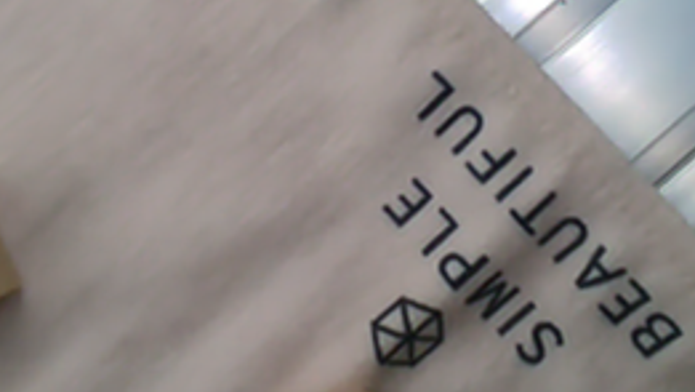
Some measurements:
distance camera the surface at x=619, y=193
Around 27.3 centimetres.
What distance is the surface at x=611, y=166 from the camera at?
27.2 centimetres.
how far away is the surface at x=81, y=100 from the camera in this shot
27.7 centimetres.
